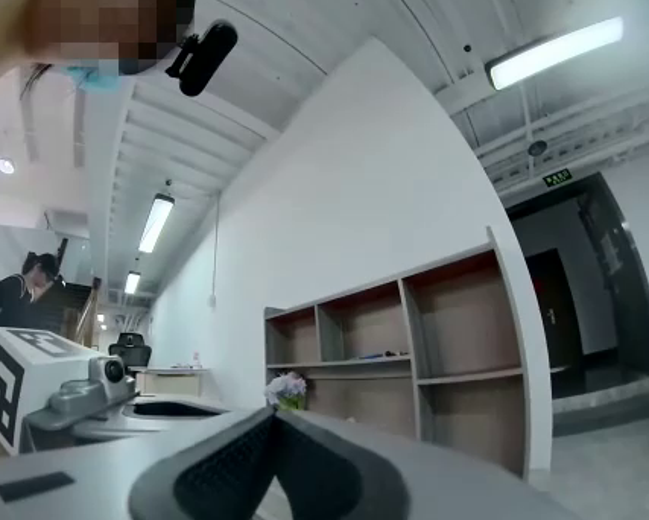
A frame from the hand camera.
<question>By how much does the camera's distance to the spot at (x=145, y=327) exceed its distance to the spot at (x=201, y=213)? Give it in m. Tell me briefly.</question>
<answer>The spot at (x=145, y=327) sits 1.02 metres further back.</answer>
<question>The spot at (x=174, y=193) vs the spot at (x=364, y=324): is the first one farther from the camera?</question>
<answer>yes</answer>
<question>I want to know how far the spot at (x=490, y=289) is from the camera. Give it in m. Tell me briefly.</question>
<answer>Approximately 0.57 metres.</answer>
